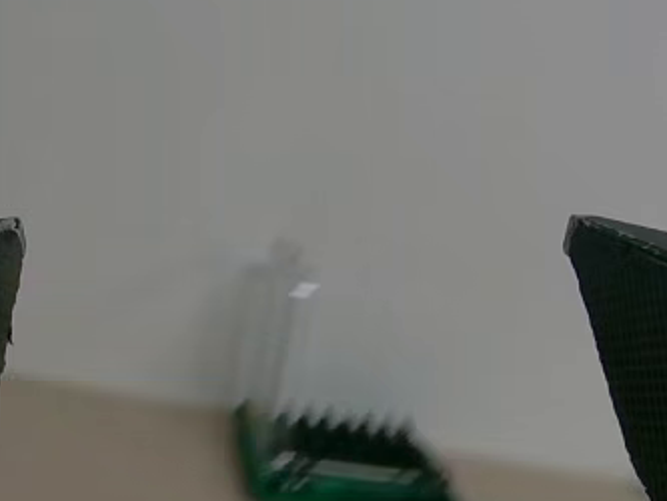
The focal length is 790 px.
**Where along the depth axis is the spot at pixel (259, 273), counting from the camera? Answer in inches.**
25.2 inches.

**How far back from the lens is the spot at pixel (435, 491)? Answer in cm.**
58.0 centimeters.

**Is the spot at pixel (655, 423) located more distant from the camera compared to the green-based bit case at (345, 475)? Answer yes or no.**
No.

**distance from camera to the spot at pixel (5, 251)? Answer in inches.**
3.6 inches.

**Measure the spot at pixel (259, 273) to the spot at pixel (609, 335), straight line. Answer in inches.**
21.6 inches.

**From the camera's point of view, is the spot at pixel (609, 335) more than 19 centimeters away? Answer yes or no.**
No.

